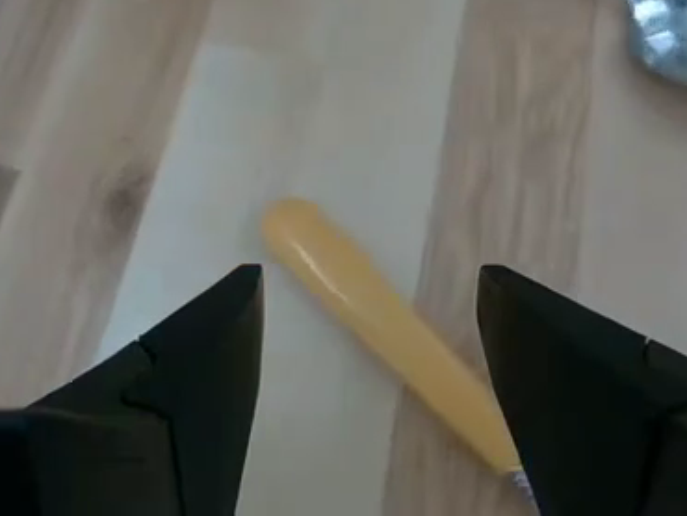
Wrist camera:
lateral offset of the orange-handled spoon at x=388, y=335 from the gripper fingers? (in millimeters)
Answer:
right by 10
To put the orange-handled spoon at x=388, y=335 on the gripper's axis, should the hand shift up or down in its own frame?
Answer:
down
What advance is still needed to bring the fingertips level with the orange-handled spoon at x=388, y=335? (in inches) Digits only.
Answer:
1.9
